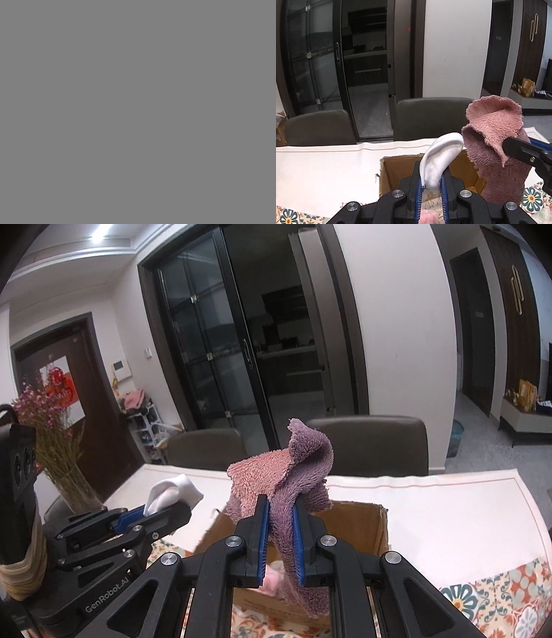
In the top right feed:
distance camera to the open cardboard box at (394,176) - 11.7 inches
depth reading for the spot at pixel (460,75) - 51.0 inches
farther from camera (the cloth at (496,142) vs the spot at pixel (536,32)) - the spot at pixel (536,32)
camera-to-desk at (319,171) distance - 16.0 inches
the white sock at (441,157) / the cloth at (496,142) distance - 2.4 inches
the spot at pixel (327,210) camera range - 11.4 inches
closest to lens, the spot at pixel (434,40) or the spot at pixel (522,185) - the spot at pixel (522,185)
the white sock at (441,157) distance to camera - 3.8 inches
